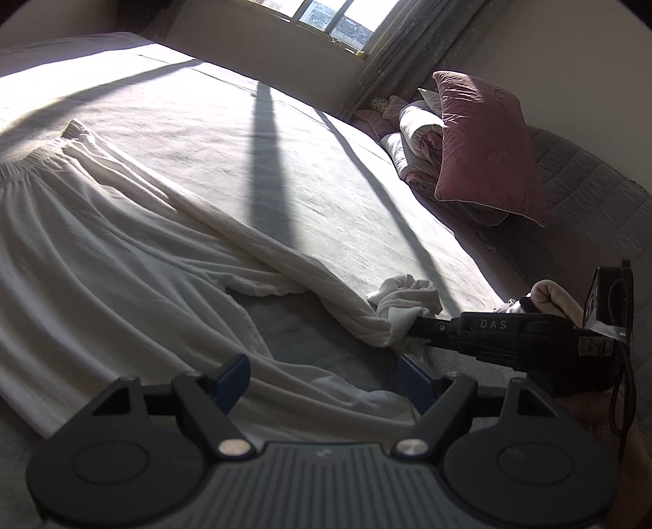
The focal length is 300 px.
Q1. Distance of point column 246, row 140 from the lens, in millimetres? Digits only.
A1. 466

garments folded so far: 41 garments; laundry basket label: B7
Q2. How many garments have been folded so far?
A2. 41 garments

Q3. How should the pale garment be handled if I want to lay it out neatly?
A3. Pinch it gently by the waistband and a leg end, then pull it flat slowly without yanking the fabric.

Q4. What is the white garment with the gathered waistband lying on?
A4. On the bed

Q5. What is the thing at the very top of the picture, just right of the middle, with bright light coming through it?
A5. It is a window with dark frame bars.

